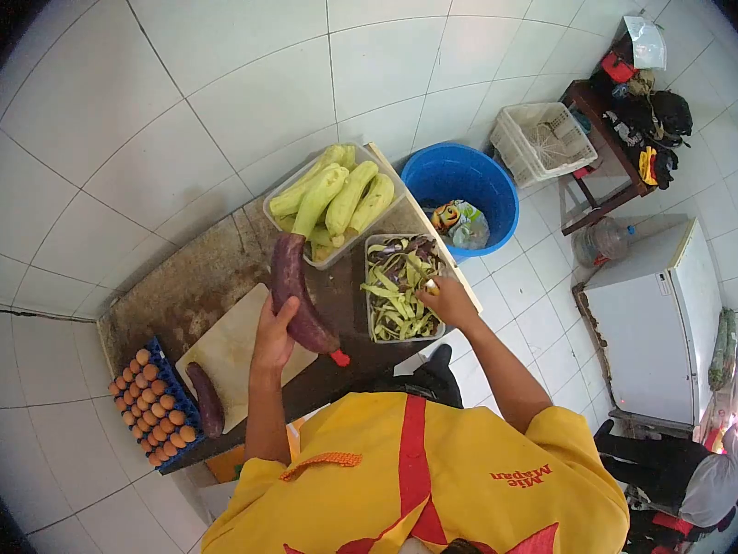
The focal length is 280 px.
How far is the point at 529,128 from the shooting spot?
1.083 meters

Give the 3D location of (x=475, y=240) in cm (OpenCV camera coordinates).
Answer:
(45.1, -15.7, 113.8)

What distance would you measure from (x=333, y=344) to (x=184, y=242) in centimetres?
55.2

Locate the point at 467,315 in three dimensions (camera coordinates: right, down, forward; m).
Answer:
(0.163, 0.064, 0.446)

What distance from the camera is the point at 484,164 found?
1.076m

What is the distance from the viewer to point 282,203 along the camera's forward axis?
0.545 m

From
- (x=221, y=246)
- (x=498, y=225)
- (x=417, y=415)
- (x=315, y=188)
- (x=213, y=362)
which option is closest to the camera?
(x=417, y=415)

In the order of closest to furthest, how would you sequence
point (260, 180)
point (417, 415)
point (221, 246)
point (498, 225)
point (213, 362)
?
point (417, 415), point (213, 362), point (221, 246), point (260, 180), point (498, 225)

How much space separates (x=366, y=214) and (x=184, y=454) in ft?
2.434

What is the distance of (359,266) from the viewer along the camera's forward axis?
66.7 centimetres

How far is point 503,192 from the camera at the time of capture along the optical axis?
41.42 inches

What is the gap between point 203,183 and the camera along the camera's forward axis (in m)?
0.579

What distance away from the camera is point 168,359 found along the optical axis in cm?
56.8

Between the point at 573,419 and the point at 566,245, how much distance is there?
1.553 m

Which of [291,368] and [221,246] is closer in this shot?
[291,368]

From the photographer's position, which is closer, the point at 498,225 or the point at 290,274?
the point at 290,274

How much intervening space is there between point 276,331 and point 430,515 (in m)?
0.311

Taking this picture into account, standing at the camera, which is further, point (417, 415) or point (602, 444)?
point (602, 444)

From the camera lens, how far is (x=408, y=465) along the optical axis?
0.245m

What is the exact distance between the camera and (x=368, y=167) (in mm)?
592

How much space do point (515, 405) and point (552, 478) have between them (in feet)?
0.604

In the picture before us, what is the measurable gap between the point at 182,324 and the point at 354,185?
545 millimetres

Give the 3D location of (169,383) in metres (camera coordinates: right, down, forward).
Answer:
(-0.500, 0.259, 0.537)
